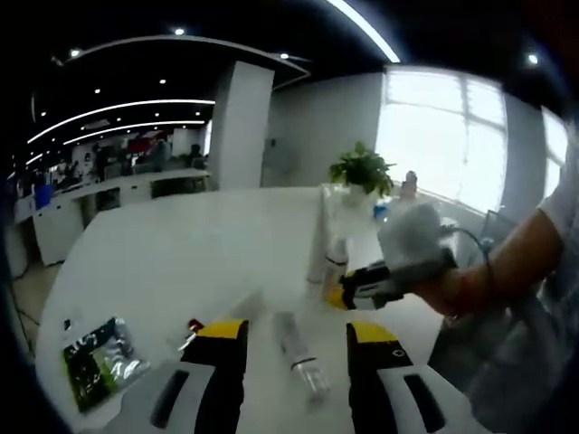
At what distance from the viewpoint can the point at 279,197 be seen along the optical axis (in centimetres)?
101.8

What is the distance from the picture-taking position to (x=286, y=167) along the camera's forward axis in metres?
3.137

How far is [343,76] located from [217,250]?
9.810 feet

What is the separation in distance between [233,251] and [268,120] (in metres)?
3.609

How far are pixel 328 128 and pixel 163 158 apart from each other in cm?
309.0

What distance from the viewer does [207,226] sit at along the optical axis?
552 millimetres

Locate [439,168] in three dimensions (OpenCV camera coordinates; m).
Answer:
(1.580, -0.750, 1.633)

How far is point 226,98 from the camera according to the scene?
79.72 inches

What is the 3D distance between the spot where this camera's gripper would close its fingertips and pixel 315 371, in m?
0.104

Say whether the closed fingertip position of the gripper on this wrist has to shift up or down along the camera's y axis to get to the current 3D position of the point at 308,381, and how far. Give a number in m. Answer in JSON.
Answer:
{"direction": "down", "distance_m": 0.099}

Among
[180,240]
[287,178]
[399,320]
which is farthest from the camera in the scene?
[287,178]

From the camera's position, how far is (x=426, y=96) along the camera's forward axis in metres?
1.438

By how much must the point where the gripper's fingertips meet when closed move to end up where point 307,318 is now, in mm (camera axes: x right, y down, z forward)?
(15, 75, 145)

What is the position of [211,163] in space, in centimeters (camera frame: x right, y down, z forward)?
(-134.1, -110.2, 256.2)

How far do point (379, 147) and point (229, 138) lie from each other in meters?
1.997

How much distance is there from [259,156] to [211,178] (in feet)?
2.672

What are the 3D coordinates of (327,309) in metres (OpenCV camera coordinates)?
(0.045, 0.120, 0.290)

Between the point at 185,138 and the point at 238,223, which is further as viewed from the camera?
the point at 185,138

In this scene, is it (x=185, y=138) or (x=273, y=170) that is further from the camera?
(x=185, y=138)

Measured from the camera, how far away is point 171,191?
8.464 ft

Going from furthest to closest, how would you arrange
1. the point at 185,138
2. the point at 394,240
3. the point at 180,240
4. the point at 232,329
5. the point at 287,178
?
the point at 185,138 → the point at 287,178 → the point at 180,240 → the point at 394,240 → the point at 232,329

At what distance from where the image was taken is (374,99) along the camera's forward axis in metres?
1.883

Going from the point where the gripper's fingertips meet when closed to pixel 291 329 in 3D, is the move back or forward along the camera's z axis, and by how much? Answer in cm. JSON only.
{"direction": "forward", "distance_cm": 8.9}

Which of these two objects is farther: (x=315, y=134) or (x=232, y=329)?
(x=315, y=134)

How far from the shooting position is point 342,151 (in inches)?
94.31

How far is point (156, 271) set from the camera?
31.0 centimetres

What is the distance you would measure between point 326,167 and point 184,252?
8.326ft
